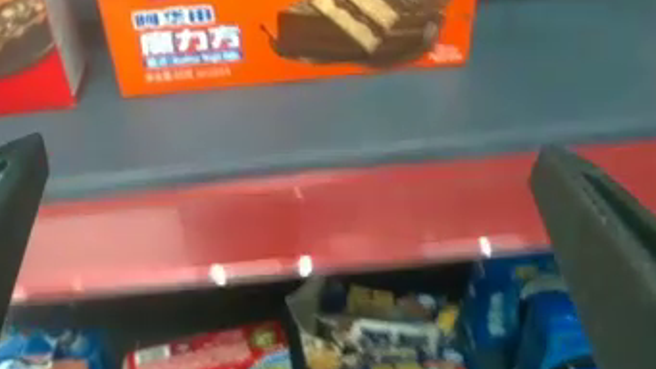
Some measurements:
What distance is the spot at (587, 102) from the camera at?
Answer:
12.0 inches
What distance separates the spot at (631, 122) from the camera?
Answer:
11.6 inches
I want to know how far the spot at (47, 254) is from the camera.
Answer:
10.1 inches
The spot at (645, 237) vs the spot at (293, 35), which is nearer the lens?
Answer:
the spot at (645, 237)
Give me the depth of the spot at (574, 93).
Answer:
12.3 inches
